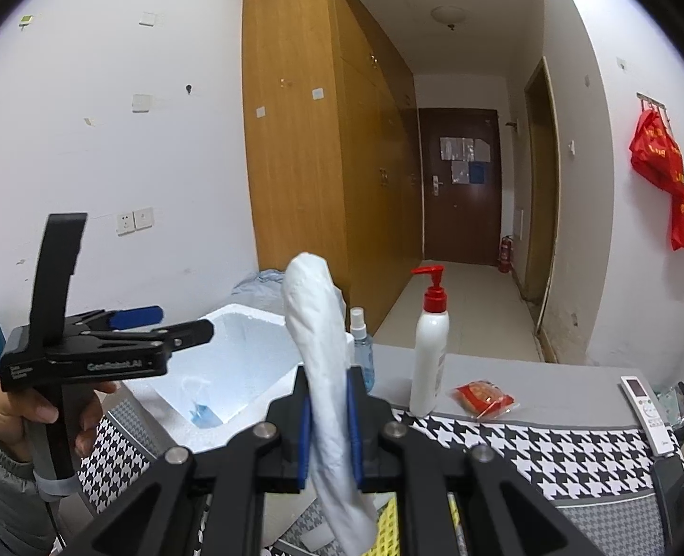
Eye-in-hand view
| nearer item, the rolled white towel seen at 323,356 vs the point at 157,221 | the rolled white towel seen at 323,356 |
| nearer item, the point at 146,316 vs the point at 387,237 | the point at 146,316 |
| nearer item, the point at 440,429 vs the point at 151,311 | the point at 151,311 |
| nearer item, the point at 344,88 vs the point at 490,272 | the point at 344,88 |
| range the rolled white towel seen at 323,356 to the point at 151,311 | 23 cm |
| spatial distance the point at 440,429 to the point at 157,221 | 126 cm |
